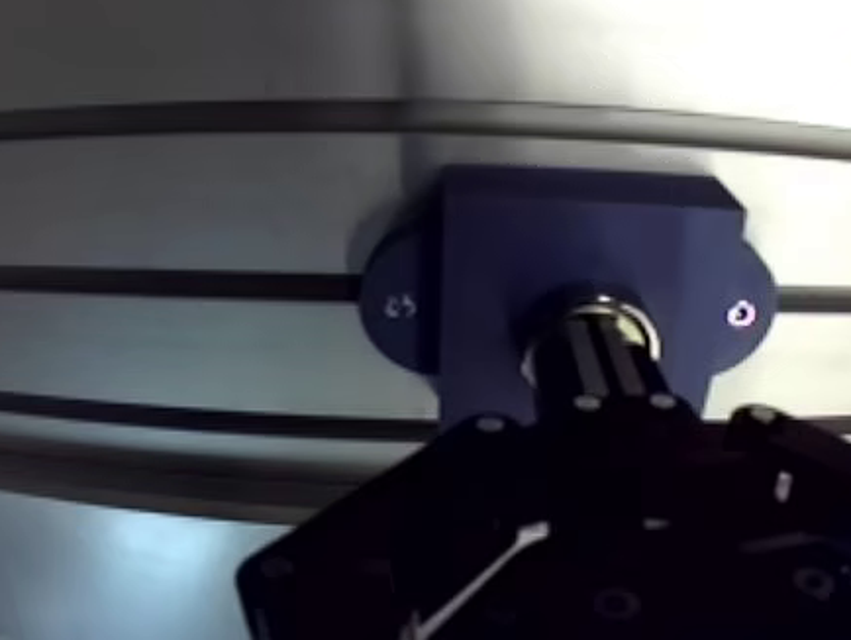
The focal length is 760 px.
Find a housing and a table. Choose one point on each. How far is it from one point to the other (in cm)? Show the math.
Housing: at (581, 226), depth: about 18.1 cm
Table: at (120, 197), depth: about 19.9 cm
Offset across the image: about 12.6 cm
Depth offset = 19.9 - 18.1 = 1.8 cm
Distance = sqrt(offset across the image^2 + depth offset^2) = sqrt(12.6^2 + 1.8^2) = 12.7 cm
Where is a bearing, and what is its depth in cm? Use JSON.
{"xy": [618, 309], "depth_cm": 18.0}
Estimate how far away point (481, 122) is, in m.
0.194
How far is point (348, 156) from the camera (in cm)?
19.5
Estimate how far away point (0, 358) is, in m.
0.224
